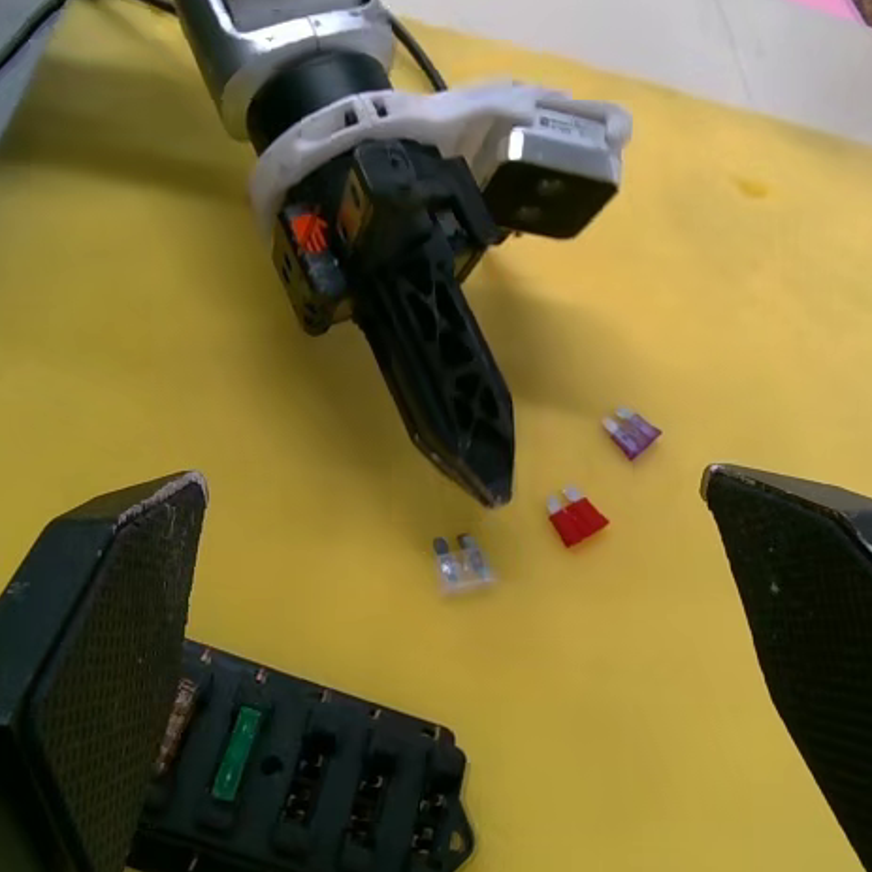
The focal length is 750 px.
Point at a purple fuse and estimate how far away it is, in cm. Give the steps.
Position in the image: (631, 432)
Edge pixels: (615, 414), (648, 447)
Size in the image = sqrt((648 - 615)**2 + (447 - 414)**2) = 47 px
Actual size ~ 1.7 cm
Distance = focal length * actual size / size in the image = 750 * 1.7 / 47 = 27.1 cm
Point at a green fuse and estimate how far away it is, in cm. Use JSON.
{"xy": [247, 724], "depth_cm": 16.7}
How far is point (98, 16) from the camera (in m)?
0.319
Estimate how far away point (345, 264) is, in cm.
20.7
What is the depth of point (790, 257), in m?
0.378
